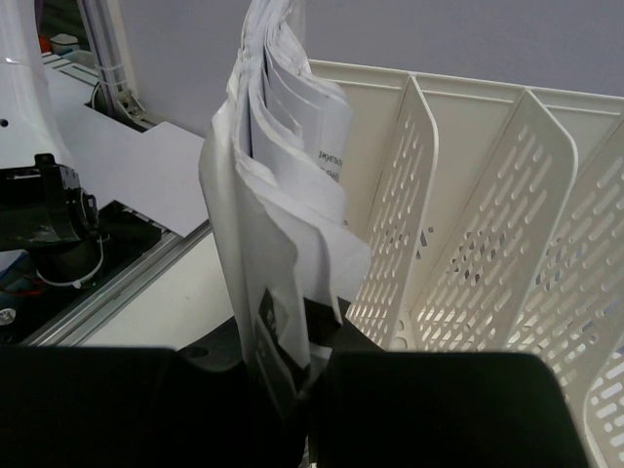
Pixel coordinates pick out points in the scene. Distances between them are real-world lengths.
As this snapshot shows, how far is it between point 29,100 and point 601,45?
0.49 m

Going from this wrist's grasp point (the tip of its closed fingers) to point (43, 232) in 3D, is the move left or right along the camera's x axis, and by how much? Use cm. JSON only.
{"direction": "left", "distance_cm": 22.5}

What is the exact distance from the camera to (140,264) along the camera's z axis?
1.478 ft

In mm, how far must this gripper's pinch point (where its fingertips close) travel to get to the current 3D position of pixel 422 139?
120

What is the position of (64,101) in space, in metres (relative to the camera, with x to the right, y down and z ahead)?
(-0.444, -0.248, 0.678)

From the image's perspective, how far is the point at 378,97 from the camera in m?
0.25

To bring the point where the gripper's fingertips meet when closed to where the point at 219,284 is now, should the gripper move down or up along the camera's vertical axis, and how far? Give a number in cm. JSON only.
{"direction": "down", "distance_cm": 3.6}

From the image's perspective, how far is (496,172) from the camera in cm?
27.9

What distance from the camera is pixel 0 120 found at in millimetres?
306

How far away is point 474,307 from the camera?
30.3 centimetres

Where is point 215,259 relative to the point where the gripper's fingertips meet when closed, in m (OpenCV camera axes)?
(-0.113, 0.008, 0.324)

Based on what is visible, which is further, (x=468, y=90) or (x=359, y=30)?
(x=359, y=30)

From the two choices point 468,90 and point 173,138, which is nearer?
point 468,90

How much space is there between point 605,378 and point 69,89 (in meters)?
0.91

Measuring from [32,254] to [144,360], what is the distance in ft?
1.40

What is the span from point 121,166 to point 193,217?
0.16m

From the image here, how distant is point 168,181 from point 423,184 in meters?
0.44

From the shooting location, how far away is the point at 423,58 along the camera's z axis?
1.328 feet

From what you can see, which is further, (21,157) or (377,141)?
(21,157)

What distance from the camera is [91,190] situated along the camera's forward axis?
20.71 inches

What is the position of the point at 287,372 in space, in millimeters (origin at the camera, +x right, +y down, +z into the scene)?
(-5, 26, 73)

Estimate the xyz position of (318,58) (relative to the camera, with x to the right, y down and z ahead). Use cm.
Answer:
(0.7, -22.2, 46.3)

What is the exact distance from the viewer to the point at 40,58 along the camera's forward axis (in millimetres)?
336

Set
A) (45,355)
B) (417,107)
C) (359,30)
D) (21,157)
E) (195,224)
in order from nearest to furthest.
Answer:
(45,355) < (417,107) < (21,157) < (359,30) < (195,224)

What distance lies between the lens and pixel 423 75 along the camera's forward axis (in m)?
0.24

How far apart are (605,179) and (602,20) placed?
0.491 ft

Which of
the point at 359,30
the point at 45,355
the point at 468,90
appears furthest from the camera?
the point at 359,30
